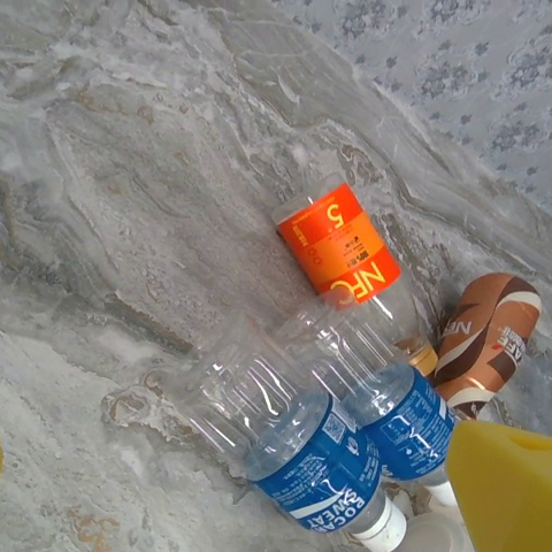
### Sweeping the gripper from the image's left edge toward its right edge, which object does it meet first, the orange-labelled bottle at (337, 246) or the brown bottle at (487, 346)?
the orange-labelled bottle

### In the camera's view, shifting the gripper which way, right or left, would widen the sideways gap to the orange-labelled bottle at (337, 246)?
left

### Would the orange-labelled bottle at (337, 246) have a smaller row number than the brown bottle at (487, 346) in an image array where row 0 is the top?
yes

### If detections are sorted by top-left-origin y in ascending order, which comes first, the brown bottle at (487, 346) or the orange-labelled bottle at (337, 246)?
the orange-labelled bottle

